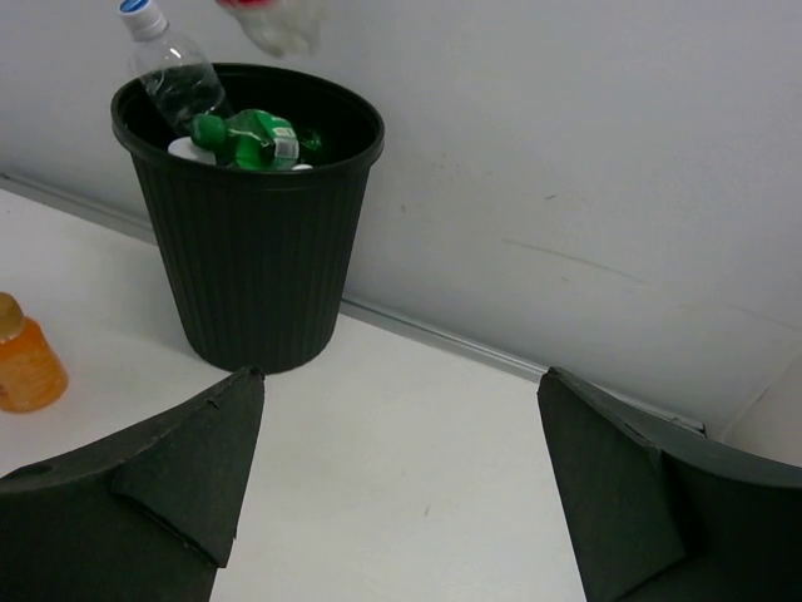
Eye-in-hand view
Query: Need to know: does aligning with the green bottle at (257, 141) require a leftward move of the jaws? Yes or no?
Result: yes
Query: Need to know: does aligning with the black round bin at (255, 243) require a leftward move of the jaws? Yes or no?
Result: yes
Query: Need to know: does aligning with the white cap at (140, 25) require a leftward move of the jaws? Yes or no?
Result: yes
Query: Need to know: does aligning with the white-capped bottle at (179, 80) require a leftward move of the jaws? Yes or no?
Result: yes
